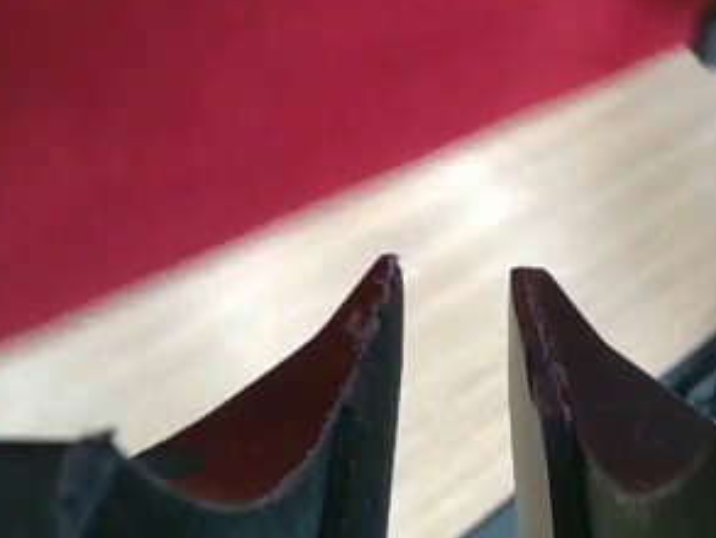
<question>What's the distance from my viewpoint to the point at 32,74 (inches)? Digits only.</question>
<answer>6.2</answer>
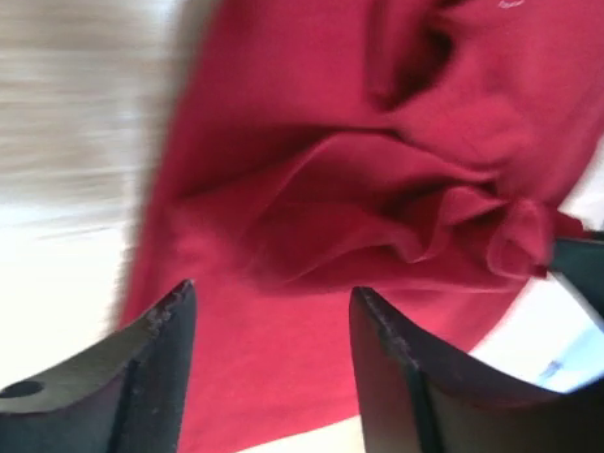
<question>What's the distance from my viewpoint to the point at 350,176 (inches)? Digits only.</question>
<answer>7.1</answer>
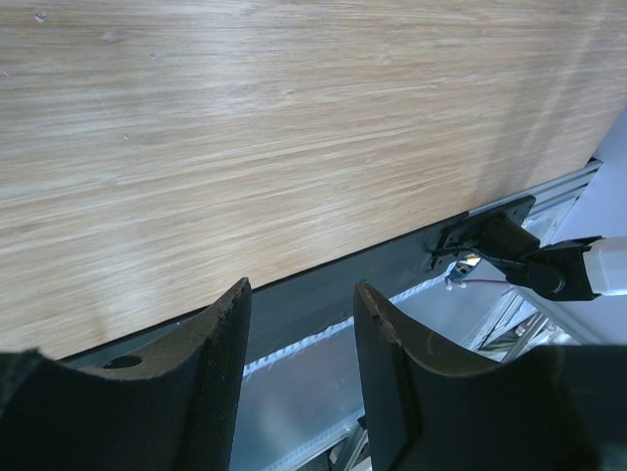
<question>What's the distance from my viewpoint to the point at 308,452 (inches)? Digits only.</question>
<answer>28.5</answer>
